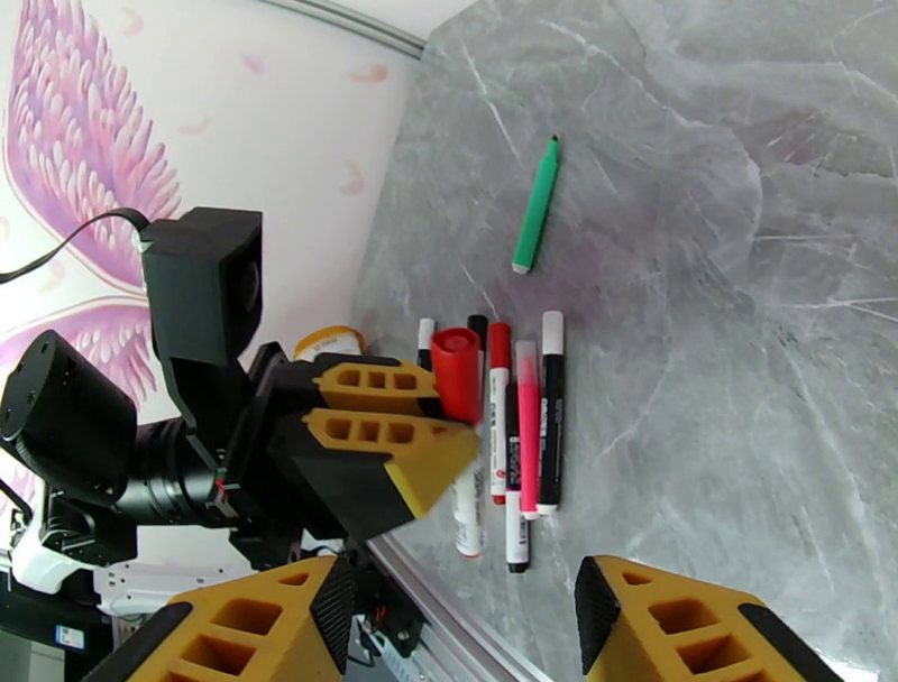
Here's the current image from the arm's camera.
[request] 0.03 m of clearance, enough for the red cap at <454, 349>?
[reply] yep
[request] Checking: how far is the red cap at <454, 349> from my camera right now?
[reply] 0.167 m
[request] If I drew a straight line from the red cap at <454, 349> to the green pen at <540, 195>, how long would it be?
[reply] 0.247 m
[request] What depth would a depth sensor at the camera report for the green pen?
[reply] 0.371 m
